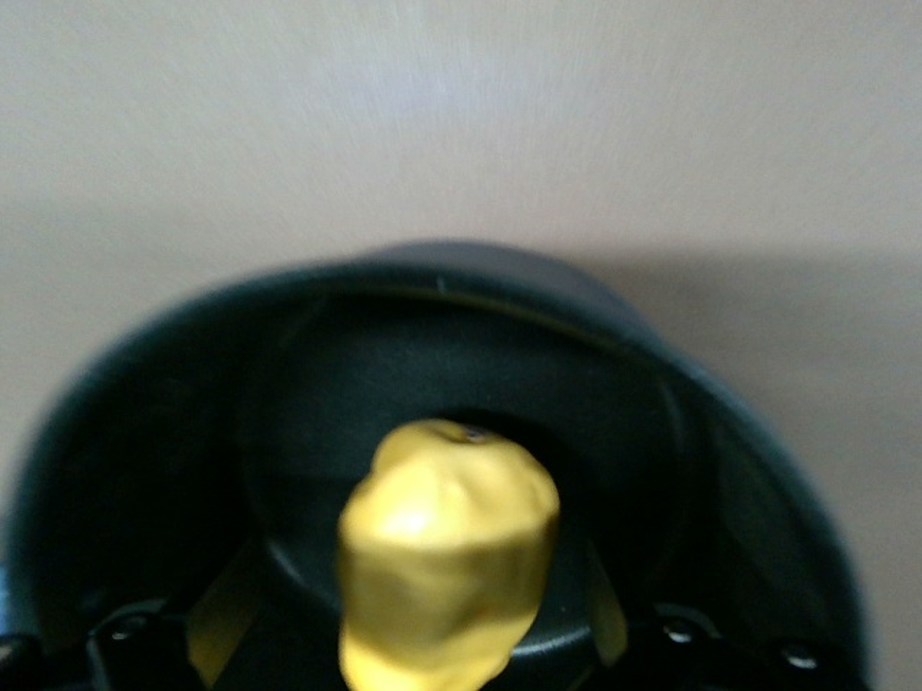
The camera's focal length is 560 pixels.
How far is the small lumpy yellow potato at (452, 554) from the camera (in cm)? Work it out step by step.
True size ≈ 5.7 cm
Edge pixels: (337, 554), (551, 554)
Size in pixels = 551 − 337 = 214 px
Depth = focal length × true size ÷ size in pixels = 560 × 5.7 ÷ 214 = 14.9 cm
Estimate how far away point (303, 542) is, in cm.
20.3
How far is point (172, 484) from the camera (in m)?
0.170
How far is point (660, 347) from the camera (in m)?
0.172
